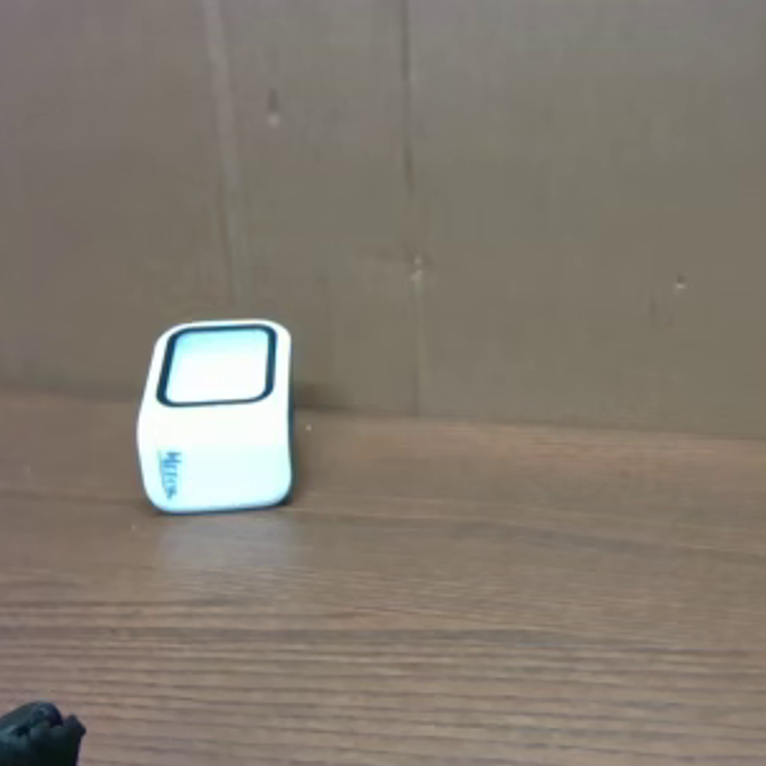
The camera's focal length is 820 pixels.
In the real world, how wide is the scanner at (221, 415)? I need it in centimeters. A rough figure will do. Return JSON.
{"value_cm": 9}
